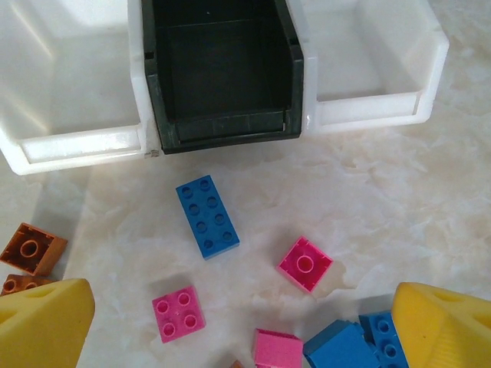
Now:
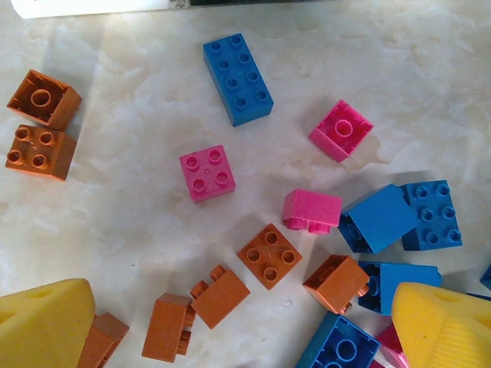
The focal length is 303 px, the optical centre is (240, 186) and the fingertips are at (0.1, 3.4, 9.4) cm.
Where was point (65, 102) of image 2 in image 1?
[51, 251]
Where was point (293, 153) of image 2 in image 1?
[261, 283]
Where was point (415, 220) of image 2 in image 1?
[376, 362]
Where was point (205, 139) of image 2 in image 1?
[179, 273]
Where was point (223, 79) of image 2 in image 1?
[193, 222]
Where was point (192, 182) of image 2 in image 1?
[162, 328]
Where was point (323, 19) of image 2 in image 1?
[287, 150]
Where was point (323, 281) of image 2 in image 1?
out of view
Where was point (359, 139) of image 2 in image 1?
[321, 273]
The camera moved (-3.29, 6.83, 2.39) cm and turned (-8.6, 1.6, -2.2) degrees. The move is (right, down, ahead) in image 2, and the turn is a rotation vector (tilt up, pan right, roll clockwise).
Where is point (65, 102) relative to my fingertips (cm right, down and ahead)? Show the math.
Match in image 1: (51, 251)
Lens distortion: small
Corrected for the turn = (51, 251) rotated by (8.6, -1.6, 2.2) degrees = (41, 198)
Parallax in y = 198 - 102 = 96 px
Pixels from centre = 198 - 186 = 12 px
Depth = (focal length · move down - pixels from centre · move ahead) / parallax = (303 · 6.83 - 12 · 2.39) / 96 = (2069.49 - 28.68) / 96 = 2040.81 / 96 = 21.3 cm
Right of the camera ≈ -12.5 cm
Down from the camera ≈ -6.0 cm
Offset = (right, down, depth) - fingertips = (-12.5, -6.0, 21.3) - (0.1, 3.4, 9.4) = (-12.6, -9.4, 11.9) cm
Between the fingers? no
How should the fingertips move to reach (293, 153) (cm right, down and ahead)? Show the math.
Match in image 1: (261, 283)
Lens distortion: small
Corrected for the turn = (261, 283) rotated by (8.6, -1.6, 2.2) degrees = (249, 235)
Parallax in y = 235 - 153 = 82 px
Pixels from centre = 235 - 186 = 49 px
Depth = (focal length · move down - pixels from centre · move ahead) / parallax = (303 · 6.83 - 49 · 2.39) / 82 = (2069.49 - 117.11) / 82 = 1952.38 / 82 = 23.8 cm
Right of the camera = (x - centre x) · depth / focal length = (293 - 240) · 23.8 / 303 = 4.2 cm
Down from the camera = (y - centre y) · depth / focal length = (153 - 186) · 23.8 / 303 = -2.6 cm
Offset = (right, down, depth) - fingertips = (4.2, -2.6, 23.8) - (0.1, 3.4, 9.4) = (4.1, -6.0, 14.4) cm
Between the fingers? no
